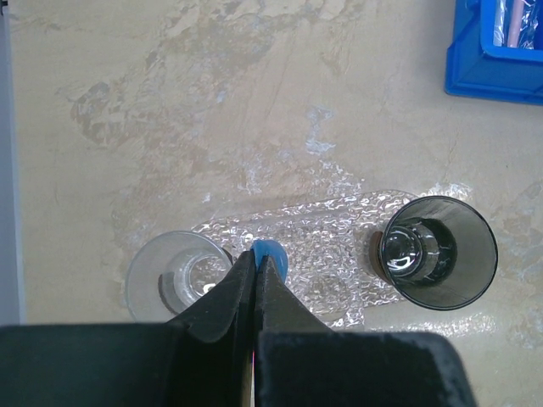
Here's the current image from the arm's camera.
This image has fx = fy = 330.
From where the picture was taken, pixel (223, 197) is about 364 mm away.
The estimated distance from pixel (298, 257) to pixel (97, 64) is 329 mm.
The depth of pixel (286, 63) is 381 mm.
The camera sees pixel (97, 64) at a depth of 391 mm.
